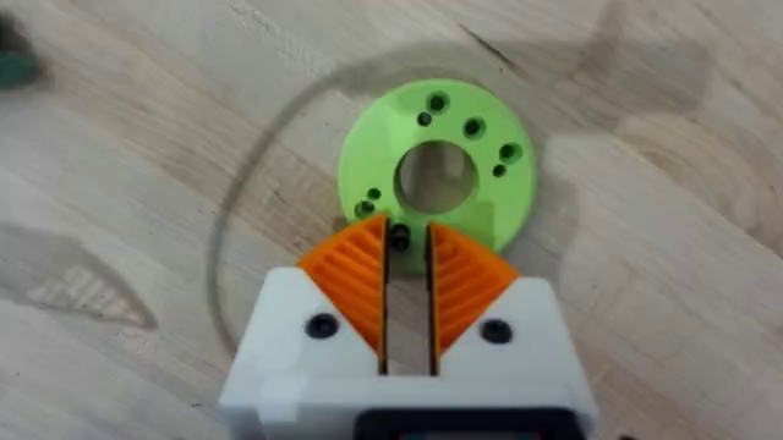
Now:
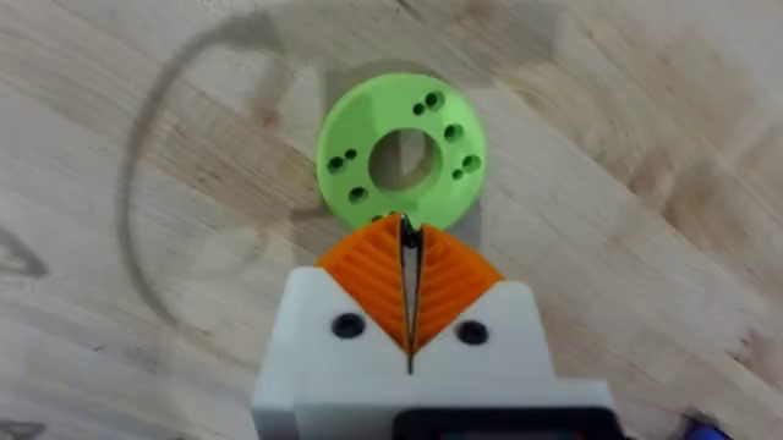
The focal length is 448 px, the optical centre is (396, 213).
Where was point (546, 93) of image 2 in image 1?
[680, 154]
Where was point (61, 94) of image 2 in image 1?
[179, 162]
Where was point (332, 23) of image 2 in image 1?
hidden
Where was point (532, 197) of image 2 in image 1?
[663, 274]
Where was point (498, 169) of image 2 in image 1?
[619, 240]
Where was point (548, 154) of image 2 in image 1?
[684, 225]
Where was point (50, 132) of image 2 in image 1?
[168, 196]
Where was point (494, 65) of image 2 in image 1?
[614, 124]
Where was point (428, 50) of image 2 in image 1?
[536, 110]
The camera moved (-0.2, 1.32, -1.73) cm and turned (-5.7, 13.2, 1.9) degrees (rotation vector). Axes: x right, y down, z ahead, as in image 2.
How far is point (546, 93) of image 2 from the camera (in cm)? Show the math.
Match in image 1: (680, 154)
Lens distortion: small
With the camera's turn undone = (680, 154) rotated by (5.7, -13.2, -1.9) degrees = (553, 110)
Shift in y = 110 − 93 = 17 px
Pixels from centre = 110 − 213 = -103 px
Depth = (focal length × move down − pixels from centre × move ahead) / shift = (448 × 1.32 − (-103) × (-1.73)) / 17 = (591.36 − 178.19) / 17 = 413.17 / 17 = 24.3 cm
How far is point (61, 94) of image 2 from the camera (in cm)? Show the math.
Match in image 1: (179, 162)
Lens distortion: small
With the camera's turn undone = (179, 162) rotated by (5.7, -13.2, -1.9) degrees = (24, 114)
Shift in x = 24 − 61 = -37 px
Pixels from centre = 24 − 396 = -372 px
Depth = (focal length × move right − pixels from centre × move ahead) / shift = (448 × (-0.2) − (-372) × (-1.73)) / (-37) = (-89.6 − 643.56) / (-37) = -733.16 / (-37) = 19.8 cm
